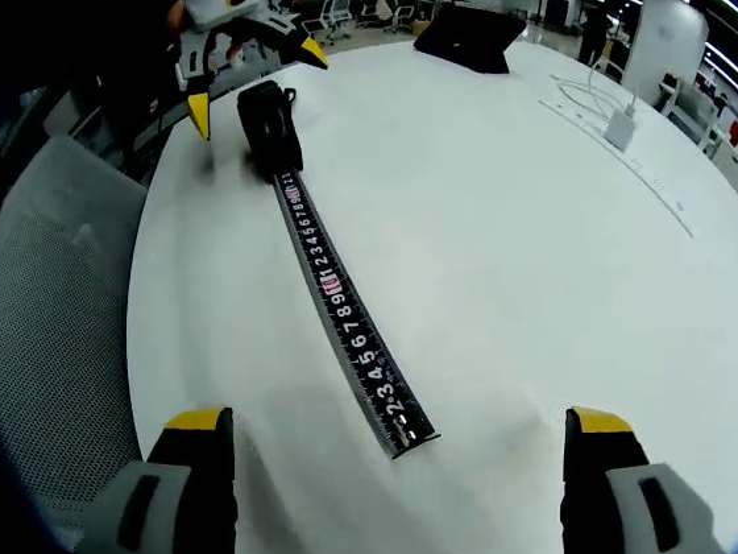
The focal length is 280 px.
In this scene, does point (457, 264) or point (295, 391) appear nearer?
point (295, 391)

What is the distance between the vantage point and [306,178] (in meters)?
0.240

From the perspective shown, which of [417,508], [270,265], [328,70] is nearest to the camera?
[417,508]

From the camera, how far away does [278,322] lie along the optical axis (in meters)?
0.171

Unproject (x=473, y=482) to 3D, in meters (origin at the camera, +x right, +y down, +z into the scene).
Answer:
(0.052, 0.107, 0.109)

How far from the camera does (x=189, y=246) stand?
0.221 meters

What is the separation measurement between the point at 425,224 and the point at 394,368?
0.354 ft

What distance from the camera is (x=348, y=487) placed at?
0.381 feet

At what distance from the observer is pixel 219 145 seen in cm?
31.8

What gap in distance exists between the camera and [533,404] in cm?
12.5

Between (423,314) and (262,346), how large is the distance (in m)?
0.101

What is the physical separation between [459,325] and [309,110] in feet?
1.100

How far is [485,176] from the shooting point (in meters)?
0.218

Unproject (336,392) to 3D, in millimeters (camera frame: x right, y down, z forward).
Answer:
(-19, 63, 144)

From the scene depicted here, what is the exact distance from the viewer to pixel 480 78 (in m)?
0.353

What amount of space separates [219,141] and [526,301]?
1.363 feet

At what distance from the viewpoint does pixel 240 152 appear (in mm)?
293

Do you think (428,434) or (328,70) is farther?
(328,70)

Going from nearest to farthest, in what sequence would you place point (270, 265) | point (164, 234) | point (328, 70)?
point (270, 265) → point (164, 234) → point (328, 70)

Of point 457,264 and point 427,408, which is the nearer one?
point 427,408

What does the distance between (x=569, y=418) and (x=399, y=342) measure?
10.0 centimetres

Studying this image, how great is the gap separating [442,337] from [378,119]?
0.255m

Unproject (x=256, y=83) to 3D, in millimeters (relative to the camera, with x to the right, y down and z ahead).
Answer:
(-252, -415, 463)
